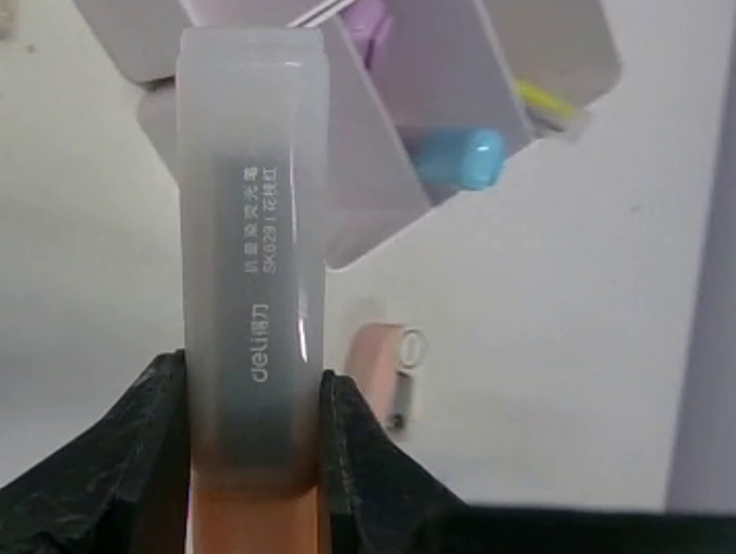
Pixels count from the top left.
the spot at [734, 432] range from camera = 73.3 centimetres
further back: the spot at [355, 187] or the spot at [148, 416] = the spot at [355, 187]
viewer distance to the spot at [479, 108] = 36.0 centimetres
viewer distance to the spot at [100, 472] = 9.0 centimetres
